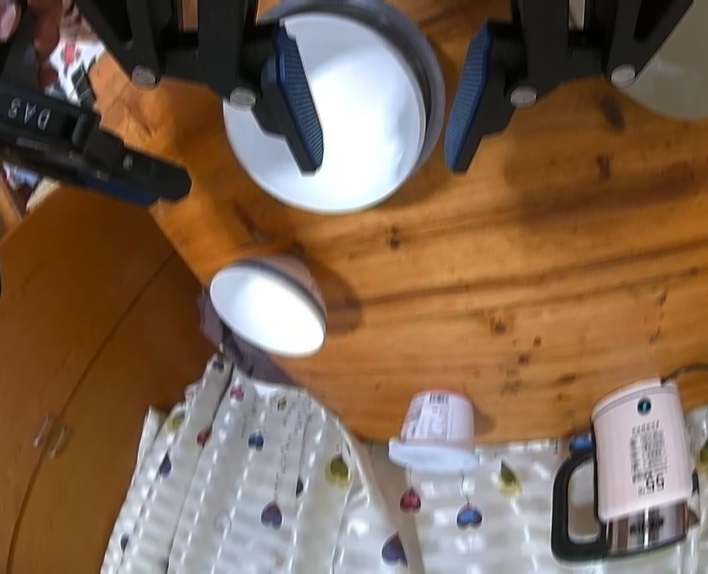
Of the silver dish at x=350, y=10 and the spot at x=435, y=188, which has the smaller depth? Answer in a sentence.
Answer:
Measured from the camera, the closer of the silver dish at x=350, y=10 and the spot at x=435, y=188 is the silver dish at x=350, y=10.
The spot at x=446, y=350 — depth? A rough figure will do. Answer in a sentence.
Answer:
The depth of the spot at x=446, y=350 is 0.37 m.
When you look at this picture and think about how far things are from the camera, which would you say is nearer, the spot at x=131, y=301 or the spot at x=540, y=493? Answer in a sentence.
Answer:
Of the spot at x=131, y=301 and the spot at x=540, y=493, nearest the camera position is the spot at x=540, y=493.
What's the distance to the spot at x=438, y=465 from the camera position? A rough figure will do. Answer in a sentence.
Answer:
The camera sees the spot at x=438, y=465 at a depth of 0.42 m.
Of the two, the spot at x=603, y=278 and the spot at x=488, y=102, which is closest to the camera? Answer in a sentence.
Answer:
In the depth comparison of the spot at x=603, y=278 and the spot at x=488, y=102, the closer one is the spot at x=488, y=102.
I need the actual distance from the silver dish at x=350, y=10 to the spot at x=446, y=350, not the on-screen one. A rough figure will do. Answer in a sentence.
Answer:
distance from the silver dish at x=350, y=10 to the spot at x=446, y=350 is roughly 0.33 m
